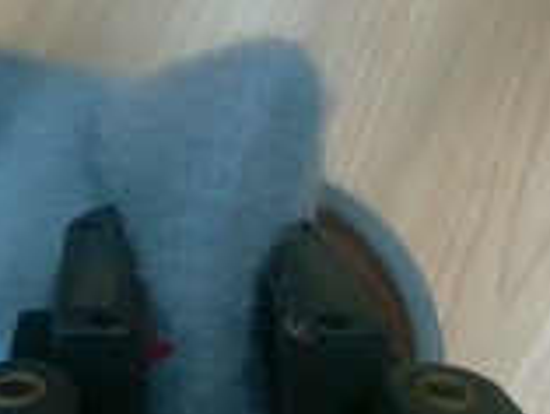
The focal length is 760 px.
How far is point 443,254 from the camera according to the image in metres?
0.228

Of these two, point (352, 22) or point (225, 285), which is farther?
point (352, 22)

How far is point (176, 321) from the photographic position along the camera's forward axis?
0.259ft

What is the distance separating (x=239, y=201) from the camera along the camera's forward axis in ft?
0.281

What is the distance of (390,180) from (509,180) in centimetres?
3.2

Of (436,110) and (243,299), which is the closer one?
(243,299)

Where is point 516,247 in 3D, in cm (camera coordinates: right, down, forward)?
(6.4, 1.2, 22.6)

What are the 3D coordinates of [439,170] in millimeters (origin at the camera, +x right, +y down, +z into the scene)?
(46, -10, 235)

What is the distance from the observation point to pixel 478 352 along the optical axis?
0.218 metres

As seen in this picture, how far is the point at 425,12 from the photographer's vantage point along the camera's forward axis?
252 millimetres

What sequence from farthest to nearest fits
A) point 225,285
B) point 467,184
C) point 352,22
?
point 352,22 > point 467,184 > point 225,285

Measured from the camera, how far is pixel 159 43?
0.260m

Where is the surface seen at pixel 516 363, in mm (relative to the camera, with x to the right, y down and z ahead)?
(62, 42, 216)

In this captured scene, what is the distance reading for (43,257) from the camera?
0.312ft

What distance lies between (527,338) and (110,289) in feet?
0.547

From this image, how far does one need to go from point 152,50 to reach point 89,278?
193mm

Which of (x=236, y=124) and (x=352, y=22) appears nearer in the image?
(x=236, y=124)

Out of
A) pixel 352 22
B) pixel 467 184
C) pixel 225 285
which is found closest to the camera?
pixel 225 285

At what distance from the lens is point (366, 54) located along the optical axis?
0.819ft

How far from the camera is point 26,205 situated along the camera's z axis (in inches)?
3.71

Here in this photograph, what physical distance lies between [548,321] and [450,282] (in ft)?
0.085

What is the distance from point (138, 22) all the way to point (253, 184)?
0.192 meters
